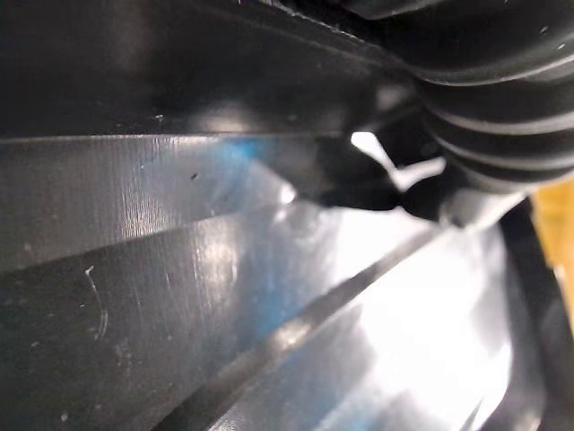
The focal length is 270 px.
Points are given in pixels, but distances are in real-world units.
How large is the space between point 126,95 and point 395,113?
0.407ft

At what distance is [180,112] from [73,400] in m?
0.104

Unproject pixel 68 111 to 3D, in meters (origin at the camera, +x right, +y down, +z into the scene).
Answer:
(-0.060, -0.030, 0.072)

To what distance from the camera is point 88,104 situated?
0.071 metres

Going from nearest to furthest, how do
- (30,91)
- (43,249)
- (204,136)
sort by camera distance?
(30,91), (43,249), (204,136)

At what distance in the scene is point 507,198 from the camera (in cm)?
11.2

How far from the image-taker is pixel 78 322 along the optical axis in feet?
0.267

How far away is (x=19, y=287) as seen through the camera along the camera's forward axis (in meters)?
0.071

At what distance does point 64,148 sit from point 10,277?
0.134ft

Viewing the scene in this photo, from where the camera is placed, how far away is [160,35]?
6.2cm

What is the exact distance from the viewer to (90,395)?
9.2 centimetres

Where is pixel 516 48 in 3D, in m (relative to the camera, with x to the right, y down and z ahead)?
(0.036, -0.029, 0.044)

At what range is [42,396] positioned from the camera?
8.3cm

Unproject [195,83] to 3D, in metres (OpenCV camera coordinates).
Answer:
(-0.031, -0.043, 0.083)

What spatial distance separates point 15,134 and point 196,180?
5.1cm

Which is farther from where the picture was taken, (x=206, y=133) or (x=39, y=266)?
(x=206, y=133)

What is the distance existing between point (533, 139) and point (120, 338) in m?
0.138

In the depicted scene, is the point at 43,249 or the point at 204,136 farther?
the point at 204,136

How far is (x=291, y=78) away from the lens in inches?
3.91

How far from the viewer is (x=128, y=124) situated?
9.1 centimetres

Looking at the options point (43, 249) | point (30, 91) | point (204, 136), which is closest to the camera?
point (30, 91)

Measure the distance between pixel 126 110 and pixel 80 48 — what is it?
0.105 feet

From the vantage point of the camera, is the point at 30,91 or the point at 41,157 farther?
the point at 41,157
